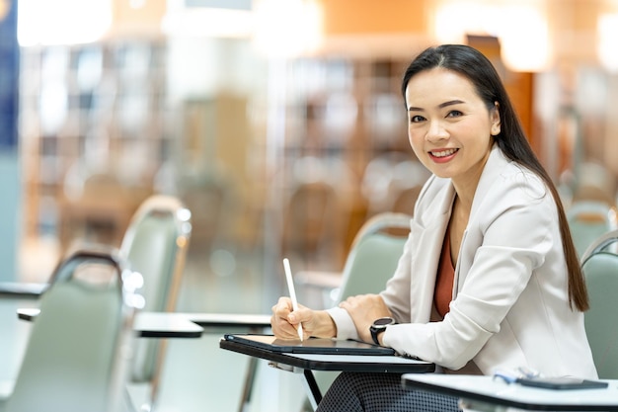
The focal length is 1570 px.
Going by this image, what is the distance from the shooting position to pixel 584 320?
348 cm

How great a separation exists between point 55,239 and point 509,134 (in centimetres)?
798

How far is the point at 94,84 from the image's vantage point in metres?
10.9

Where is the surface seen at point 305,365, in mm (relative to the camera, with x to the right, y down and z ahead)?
(-6, 289, 2854)

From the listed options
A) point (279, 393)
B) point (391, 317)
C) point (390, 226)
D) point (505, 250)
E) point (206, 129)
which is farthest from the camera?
point (206, 129)

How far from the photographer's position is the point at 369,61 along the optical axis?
16045mm

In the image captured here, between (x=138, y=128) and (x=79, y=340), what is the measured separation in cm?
756

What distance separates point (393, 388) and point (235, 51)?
7.30 m

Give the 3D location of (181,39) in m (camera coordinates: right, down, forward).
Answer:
(-0.82, -1.07, 10.09)

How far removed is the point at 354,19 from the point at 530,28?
1.69 meters

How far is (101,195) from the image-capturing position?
10895mm

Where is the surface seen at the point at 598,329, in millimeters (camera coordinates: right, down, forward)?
(632, 269, 3419)

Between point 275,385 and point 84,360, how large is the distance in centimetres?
273

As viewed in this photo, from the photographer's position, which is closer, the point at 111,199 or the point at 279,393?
the point at 279,393

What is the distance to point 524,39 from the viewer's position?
1457 centimetres

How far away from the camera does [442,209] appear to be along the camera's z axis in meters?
3.56

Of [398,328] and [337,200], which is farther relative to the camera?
[337,200]

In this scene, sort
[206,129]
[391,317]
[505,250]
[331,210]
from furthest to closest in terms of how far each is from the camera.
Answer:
1. [331,210]
2. [206,129]
3. [391,317]
4. [505,250]

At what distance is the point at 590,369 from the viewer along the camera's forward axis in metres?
3.13

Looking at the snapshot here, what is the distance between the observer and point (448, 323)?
3.08m

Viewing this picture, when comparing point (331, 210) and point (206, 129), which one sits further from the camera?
point (331, 210)

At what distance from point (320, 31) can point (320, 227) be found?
199cm

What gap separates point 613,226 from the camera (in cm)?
588
